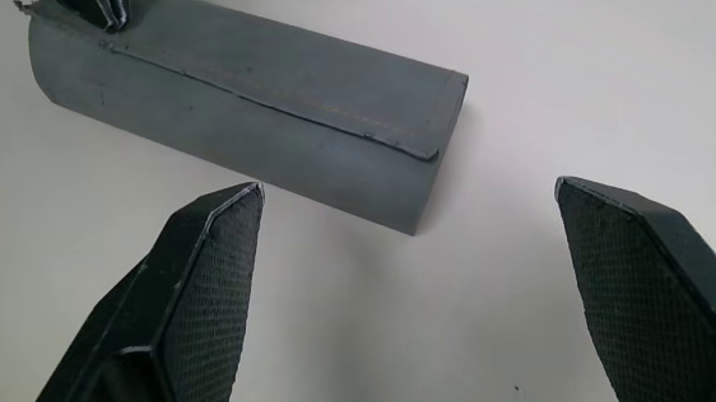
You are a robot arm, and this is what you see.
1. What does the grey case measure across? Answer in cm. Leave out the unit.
5.7
